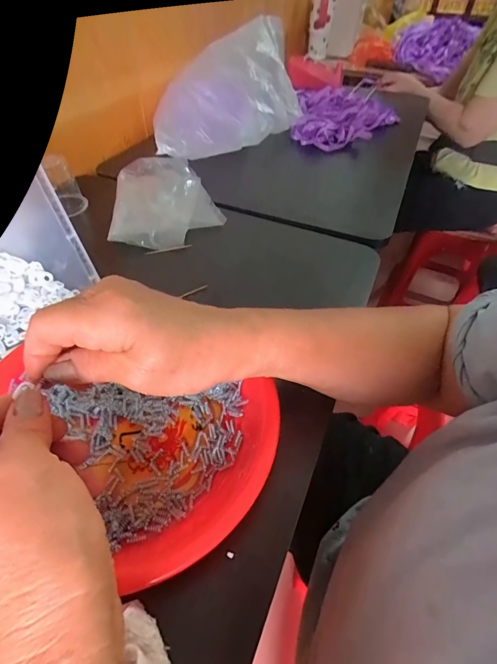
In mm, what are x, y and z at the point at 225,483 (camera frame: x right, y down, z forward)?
(-16, 107, 249)

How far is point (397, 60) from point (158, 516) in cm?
145.1

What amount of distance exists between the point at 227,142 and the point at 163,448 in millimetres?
539

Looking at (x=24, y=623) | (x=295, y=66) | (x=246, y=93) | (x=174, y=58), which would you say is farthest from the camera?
(x=295, y=66)

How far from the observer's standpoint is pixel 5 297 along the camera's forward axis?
353mm

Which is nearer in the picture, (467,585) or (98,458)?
(467,585)

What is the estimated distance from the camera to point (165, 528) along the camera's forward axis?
0.229 m

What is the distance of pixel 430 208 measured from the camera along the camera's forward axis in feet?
3.427

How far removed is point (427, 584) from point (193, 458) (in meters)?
0.162

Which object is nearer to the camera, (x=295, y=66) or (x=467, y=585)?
(x=467, y=585)

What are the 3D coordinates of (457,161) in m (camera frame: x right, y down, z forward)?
(0.613, -0.500, 1.037)

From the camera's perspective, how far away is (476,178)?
3.203ft

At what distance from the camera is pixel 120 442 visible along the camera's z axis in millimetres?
271

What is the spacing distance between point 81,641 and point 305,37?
1529 mm

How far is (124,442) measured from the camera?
27.1 cm

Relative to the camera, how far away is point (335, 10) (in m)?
1.072

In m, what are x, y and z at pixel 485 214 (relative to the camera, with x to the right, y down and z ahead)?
(0.698, -0.346, 1.044)

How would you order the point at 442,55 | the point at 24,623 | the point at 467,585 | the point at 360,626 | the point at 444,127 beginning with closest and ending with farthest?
the point at 24,623, the point at 467,585, the point at 360,626, the point at 444,127, the point at 442,55

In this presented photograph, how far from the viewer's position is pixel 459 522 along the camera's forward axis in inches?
7.88

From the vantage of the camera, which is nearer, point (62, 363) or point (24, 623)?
point (24, 623)

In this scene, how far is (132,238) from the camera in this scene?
0.444 meters

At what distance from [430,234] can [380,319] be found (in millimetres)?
971

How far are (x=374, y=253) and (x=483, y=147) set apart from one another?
0.802 m
